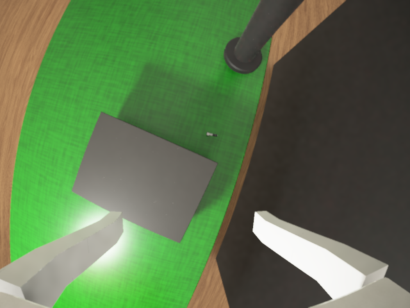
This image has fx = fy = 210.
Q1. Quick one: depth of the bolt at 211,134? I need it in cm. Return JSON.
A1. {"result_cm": 45.7}

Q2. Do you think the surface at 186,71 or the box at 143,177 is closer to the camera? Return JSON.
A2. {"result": "box at 143,177"}

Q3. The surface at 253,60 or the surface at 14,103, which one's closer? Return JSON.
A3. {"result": "surface at 253,60"}

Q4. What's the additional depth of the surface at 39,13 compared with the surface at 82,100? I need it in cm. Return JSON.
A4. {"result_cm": 74.9}

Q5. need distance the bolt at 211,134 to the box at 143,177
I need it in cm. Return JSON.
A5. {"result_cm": 17.6}

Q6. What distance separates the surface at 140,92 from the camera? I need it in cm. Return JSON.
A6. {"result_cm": 44.5}

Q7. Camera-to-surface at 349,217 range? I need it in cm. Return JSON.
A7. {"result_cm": 44.6}

